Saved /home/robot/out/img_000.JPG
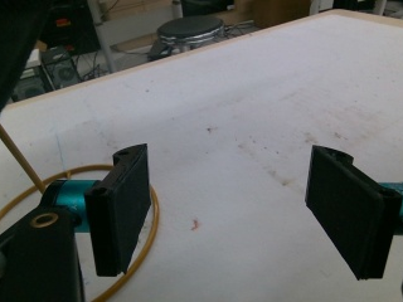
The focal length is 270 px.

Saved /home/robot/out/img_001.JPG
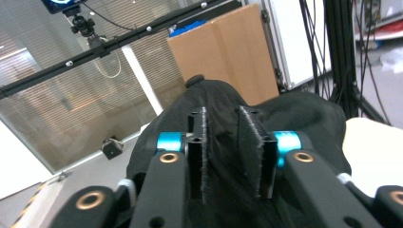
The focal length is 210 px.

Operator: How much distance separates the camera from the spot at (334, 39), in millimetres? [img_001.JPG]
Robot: about 1036mm
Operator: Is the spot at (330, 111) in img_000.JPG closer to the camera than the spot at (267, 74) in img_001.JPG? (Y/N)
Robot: Y
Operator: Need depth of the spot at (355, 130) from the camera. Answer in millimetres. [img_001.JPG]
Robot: about 440mm
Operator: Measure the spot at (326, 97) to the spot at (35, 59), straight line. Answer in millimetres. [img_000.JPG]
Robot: about 1570mm
